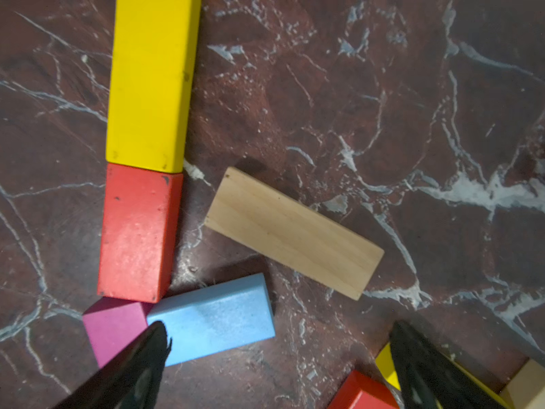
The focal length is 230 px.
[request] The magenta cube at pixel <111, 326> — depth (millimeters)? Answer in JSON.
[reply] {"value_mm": 117}
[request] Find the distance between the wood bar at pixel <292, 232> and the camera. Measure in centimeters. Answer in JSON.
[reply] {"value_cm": 11.5}
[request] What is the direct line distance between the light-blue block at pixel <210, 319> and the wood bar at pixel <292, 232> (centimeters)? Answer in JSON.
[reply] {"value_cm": 5.9}
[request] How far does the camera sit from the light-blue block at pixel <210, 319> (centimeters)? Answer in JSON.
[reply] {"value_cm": 12.0}
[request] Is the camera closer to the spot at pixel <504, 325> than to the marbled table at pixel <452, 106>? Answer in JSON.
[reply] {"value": false}
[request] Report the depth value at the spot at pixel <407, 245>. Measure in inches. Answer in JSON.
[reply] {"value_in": 5.3}
